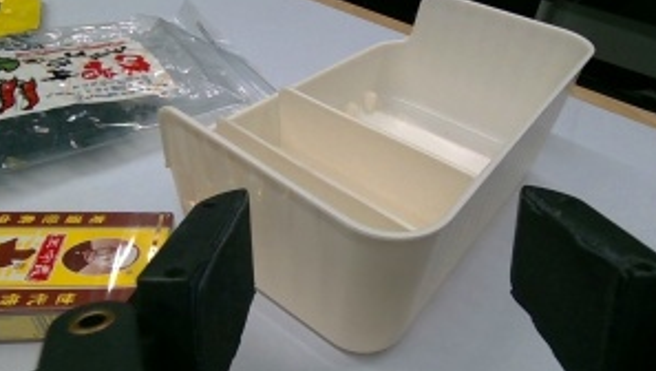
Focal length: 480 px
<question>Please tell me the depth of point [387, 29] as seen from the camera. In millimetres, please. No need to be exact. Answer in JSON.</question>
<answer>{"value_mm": 521}</answer>
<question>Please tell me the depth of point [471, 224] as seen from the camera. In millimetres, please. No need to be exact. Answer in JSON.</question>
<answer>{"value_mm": 215}</answer>
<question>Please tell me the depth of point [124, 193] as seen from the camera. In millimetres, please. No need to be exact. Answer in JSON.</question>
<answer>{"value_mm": 290}</answer>
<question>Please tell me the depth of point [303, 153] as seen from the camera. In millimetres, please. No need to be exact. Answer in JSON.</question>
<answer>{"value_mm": 292}</answer>
